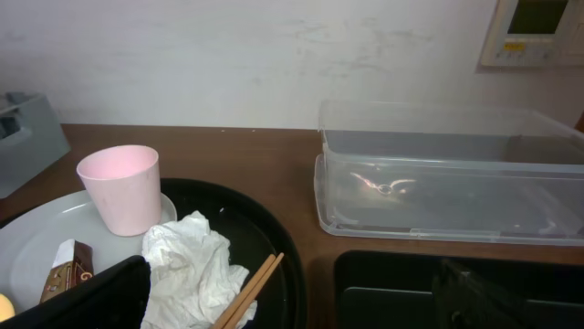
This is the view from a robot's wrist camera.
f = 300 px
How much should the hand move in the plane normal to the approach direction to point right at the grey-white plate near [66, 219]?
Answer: 27.1 centimetres left, then 13.7 centimetres down.
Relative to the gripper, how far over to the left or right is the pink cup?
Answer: 16.7 centimetres left.
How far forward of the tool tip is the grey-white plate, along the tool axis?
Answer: About 22.0 centimetres.
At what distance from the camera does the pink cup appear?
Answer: About 30.9 centimetres.
